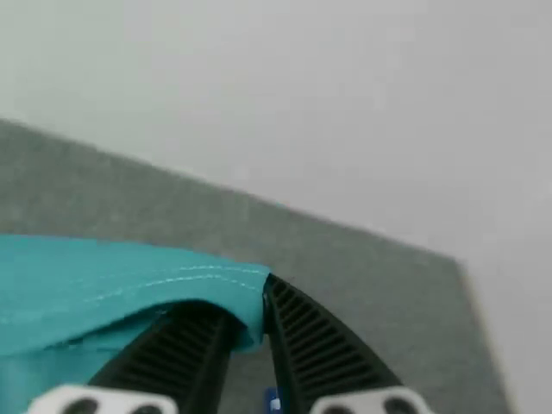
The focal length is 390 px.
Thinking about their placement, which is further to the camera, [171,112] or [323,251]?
[323,251]

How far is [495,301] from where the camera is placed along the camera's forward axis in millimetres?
652

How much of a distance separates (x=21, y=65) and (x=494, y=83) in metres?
0.56

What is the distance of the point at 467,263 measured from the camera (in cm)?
69.8

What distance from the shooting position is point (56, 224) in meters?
0.43

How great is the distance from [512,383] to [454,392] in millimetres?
162

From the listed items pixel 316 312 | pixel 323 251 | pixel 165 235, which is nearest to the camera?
pixel 316 312

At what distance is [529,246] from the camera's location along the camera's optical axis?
24.71 inches

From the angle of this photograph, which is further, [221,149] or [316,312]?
[221,149]

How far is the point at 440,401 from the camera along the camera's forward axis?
18.95 inches

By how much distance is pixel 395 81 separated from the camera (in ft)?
1.54

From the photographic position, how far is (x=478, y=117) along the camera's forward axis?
0.51 m

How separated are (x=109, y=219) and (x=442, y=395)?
0.46 metres

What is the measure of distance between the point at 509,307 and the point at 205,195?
51.7 cm

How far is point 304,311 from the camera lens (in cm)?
11.0

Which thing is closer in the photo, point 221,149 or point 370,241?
point 221,149

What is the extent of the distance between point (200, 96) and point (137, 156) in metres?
0.13

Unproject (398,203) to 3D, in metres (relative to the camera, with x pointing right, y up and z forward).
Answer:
(0.178, 0.007, 0.610)

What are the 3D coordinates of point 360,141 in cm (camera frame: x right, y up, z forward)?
(10.3, 9.0, 52.7)

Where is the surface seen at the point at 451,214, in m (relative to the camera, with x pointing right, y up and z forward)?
(0.271, -0.011, 0.631)

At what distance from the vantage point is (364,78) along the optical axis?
465mm

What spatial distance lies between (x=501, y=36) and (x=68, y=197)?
1.724 feet

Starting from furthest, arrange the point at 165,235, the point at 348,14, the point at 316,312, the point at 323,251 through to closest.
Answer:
1. the point at 323,251
2. the point at 165,235
3. the point at 348,14
4. the point at 316,312
